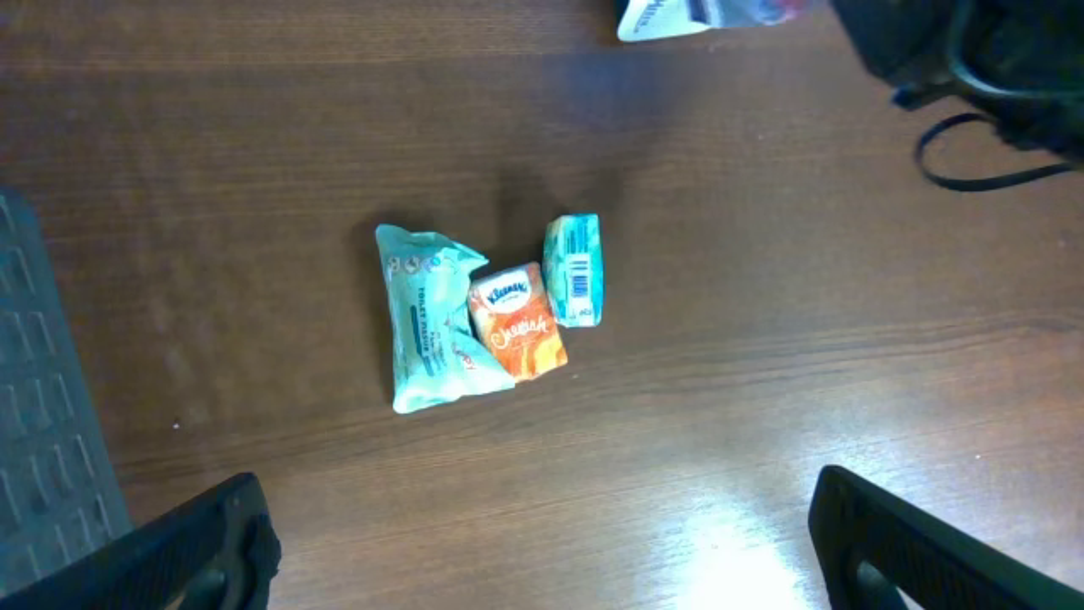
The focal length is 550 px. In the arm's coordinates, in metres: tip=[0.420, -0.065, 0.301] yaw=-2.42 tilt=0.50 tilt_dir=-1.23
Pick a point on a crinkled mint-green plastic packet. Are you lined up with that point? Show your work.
Crinkled mint-green plastic packet: at (449, 370)
Spot straight below the gripper: (459, 359)
Offset right in the image ≈ -0.006 m
Offset up in the image ≈ -0.007 m
Image right, in the arm's axes = (cos(yaw), sin(yaw)) = (cos(-2.42), sin(-2.42)) = (-0.751, -0.661)
Image up, in the arm's axes = (-sin(yaw), cos(yaw)) = (0.661, -0.751)
Move = offset right × image right + offset up × image up = -0.006 × (-0.751, -0.661) + (-0.007) × (0.661, -0.751) = (0.000, 0.009) m
New position = tip + move = (0.420, -0.065) + (0.000, 0.009) = (0.420, -0.056) m
Length of the move = √(0.000² + 0.009²) = 0.009 m
Lined up (within 0.02 m)? 0.009 < 0.02, so yes
